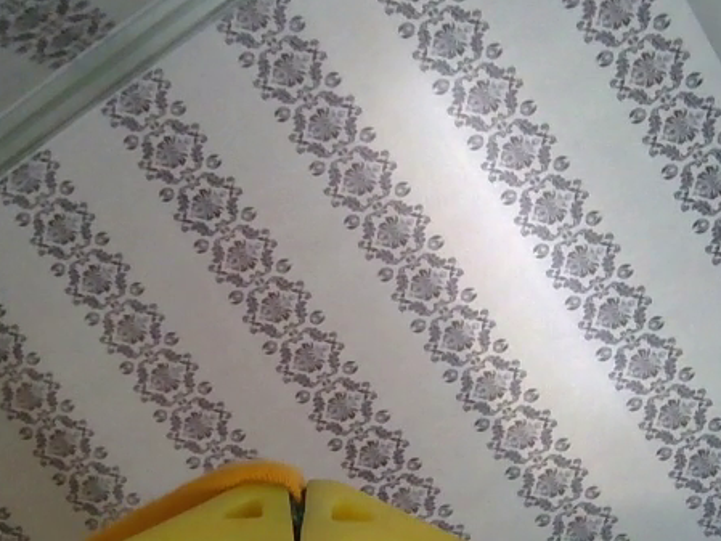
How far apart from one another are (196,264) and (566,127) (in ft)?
1.203

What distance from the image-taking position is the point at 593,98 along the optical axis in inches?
23.52

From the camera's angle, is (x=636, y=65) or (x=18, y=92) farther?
(x=636, y=65)

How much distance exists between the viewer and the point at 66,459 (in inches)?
24.54

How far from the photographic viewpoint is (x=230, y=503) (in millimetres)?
80

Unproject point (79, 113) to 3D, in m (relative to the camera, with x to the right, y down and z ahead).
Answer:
(-0.264, -0.148, 0.572)

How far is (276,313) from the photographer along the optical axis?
0.613 metres

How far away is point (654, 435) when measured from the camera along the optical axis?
64.4 centimetres

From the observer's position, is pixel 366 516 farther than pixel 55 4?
No

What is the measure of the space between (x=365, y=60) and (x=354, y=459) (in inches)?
15.20

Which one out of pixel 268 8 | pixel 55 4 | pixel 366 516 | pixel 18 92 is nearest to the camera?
pixel 366 516

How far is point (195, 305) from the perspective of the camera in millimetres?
608

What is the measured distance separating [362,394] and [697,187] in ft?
1.200

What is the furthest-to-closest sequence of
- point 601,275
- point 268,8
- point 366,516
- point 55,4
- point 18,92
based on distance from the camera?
1. point 601,275
2. point 268,8
3. point 18,92
4. point 55,4
5. point 366,516

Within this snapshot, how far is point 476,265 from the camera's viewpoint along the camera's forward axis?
613 mm

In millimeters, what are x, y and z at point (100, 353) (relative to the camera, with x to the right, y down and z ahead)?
(-262, 84, 611)

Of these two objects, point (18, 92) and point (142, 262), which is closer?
point (18, 92)

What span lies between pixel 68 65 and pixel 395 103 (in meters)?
0.295

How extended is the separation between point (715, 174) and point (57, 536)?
0.745 m

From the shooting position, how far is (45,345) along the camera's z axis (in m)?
0.607

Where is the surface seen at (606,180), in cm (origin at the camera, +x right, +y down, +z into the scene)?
(22.4, -8.3, 60.8)

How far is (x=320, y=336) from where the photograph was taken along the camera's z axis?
2.024ft

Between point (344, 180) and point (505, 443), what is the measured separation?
0.995 feet
